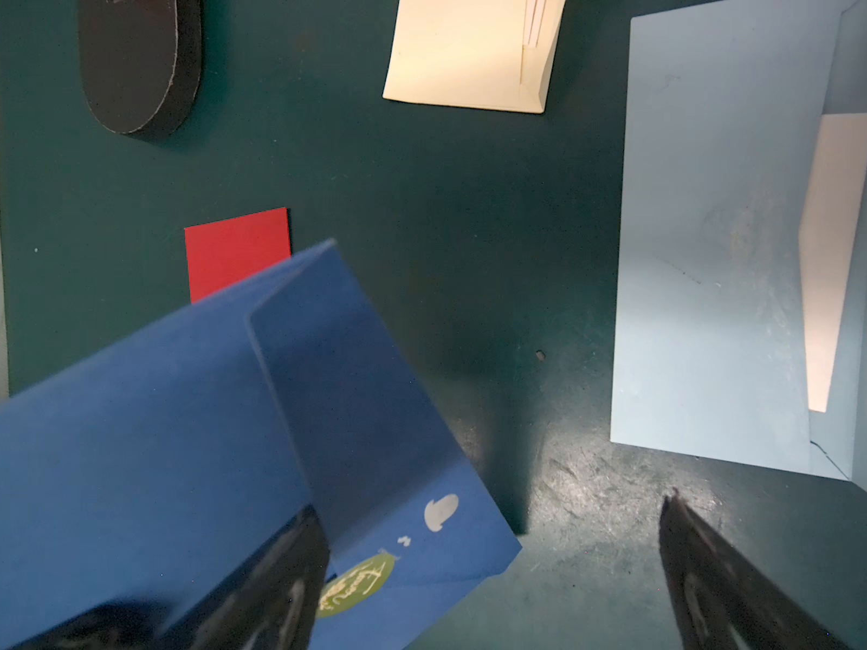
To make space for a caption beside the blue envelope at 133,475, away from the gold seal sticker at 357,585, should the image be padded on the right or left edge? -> left
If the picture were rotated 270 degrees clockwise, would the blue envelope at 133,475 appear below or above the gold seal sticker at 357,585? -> below
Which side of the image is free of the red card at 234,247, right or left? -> right
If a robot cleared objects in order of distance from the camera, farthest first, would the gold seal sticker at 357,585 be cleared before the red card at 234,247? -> no
